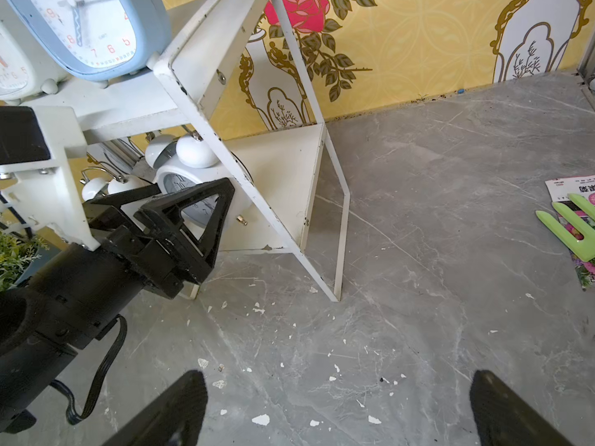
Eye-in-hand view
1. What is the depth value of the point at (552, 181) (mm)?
400 millimeters
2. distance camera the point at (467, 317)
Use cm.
35.1 centimeters
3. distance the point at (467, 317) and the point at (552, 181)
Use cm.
26.1 centimeters
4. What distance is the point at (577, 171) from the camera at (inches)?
15.5 inches
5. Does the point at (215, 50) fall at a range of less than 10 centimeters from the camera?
No
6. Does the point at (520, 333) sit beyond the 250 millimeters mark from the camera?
Yes
